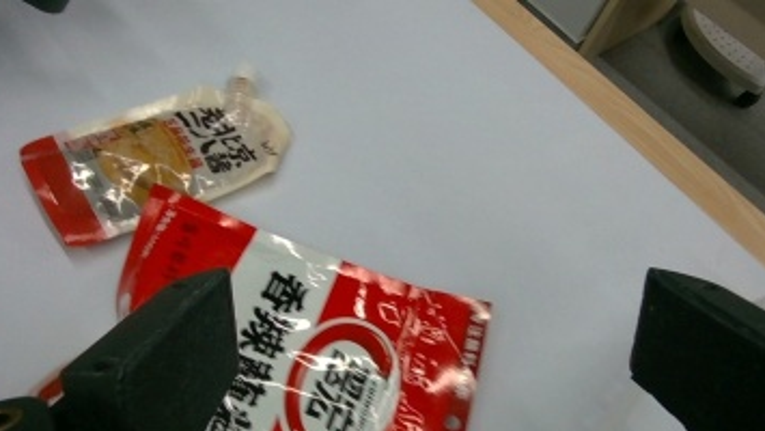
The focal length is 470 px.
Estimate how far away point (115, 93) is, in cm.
33.7
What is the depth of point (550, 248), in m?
0.350
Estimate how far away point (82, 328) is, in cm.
25.4
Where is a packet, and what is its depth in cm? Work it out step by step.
Pixel: (199, 143)
Edges: (38, 200), (282, 119)
Size in the image = sqrt((282 - 38)^2 + (200 - 119)^2) = 257 px
True size ≈ 16.0 cm
Depth = focal length * true size / size in the image = 470 * 16.0 / 257 = 29.3 cm
